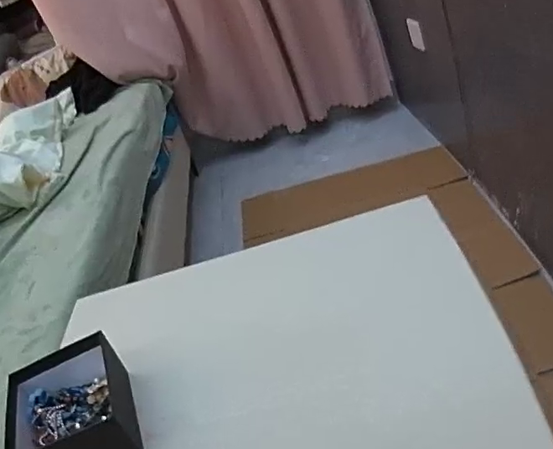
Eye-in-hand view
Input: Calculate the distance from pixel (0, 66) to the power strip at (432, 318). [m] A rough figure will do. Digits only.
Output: not in frame
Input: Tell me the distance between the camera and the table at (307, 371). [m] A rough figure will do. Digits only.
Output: 0.4
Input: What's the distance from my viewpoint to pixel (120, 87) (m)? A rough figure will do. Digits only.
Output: 1.6
